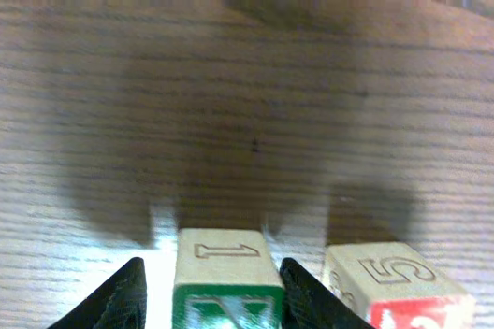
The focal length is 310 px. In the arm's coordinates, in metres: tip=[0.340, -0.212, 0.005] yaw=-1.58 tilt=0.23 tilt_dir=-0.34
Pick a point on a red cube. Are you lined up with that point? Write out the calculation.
Red cube: at (394, 286)
Where the gripper would land: (205, 275)
Gap right in the image ≈ 0.054 m
Gap up in the image ≈ 0.002 m
Image right, in the arm's axes = (cos(yaw), sin(yaw)) = (cos(-1.58), sin(-1.58)) = (-0.009, -1.000)
Image up, in the arm's axes = (-sin(yaw), cos(yaw)) = (1.000, -0.009)
Move = gap right * image right + gap up * image up = 0.054 * (-0.009, -1.000) + 0.002 * (1.000, -0.009) = (0.002, -0.054) m
New position = tip + move = (0.340, -0.212) + (0.002, -0.054) = (0.342, -0.266) m
Length of the move = sqrt(0.002^2 + (-0.054)^2) = 0.054 m
Lined up (within 0.02 m)? 0.054 >= 0.02, so no
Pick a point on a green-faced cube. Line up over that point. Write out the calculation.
Green-faced cube: at (224, 279)
Where the gripper would land: (205, 275)
Gap right in the image ≈ 0.004 m
Gap up in the image ≈ 0.010 m
Image right, in the arm's axes = (cos(yaw), sin(yaw)) = (cos(-1.58), sin(-1.58)) = (-0.009, -1.000)
Image up, in the arm's axes = (-sin(yaw), cos(yaw)) = (1.000, -0.009)
Move = gap right * image right + gap up * image up = 0.004 * (-0.009, -1.000) + 0.010 * (1.000, -0.009) = (0.010, -0.004) m
New position = tip + move = (0.340, -0.212) + (0.010, -0.004) = (0.350, -0.216) m
Length of the move = sqrt(0.010^2 + (-0.004)^2) = 0.011 m
Lined up before the move (within 0.02 m)? 0.011 < 0.02, so yes
